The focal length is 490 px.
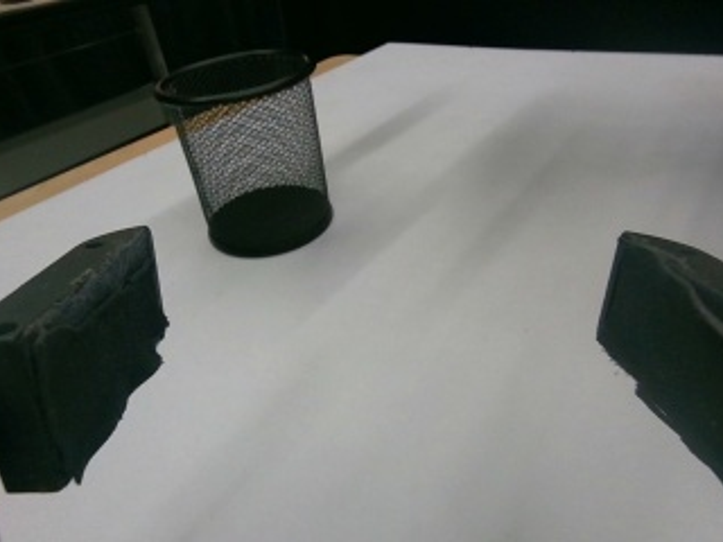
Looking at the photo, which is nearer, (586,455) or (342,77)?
(586,455)

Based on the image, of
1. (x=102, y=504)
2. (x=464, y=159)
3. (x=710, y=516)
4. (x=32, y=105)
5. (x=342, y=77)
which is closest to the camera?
(x=710, y=516)

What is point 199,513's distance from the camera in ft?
0.56

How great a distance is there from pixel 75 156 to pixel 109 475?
1.73 meters

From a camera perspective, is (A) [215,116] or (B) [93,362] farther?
(A) [215,116]

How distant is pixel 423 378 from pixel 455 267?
0.08 m

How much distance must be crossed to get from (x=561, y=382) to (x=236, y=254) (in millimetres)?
195

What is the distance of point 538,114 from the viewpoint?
1.399 feet

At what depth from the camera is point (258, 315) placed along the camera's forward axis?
25.5 centimetres

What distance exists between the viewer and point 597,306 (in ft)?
0.77

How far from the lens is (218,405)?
21.0 cm

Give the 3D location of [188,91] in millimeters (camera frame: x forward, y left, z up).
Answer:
(286, 102, 106)

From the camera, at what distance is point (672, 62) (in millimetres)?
489

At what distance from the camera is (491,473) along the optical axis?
0.571 feet

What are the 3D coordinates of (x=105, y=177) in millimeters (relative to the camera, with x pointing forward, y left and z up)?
(423, 226, 83)

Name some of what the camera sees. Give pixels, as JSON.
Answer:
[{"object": "black mesh cup", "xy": [251, 154]}]

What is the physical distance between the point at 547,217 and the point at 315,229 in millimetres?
142

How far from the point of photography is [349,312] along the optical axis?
249 mm
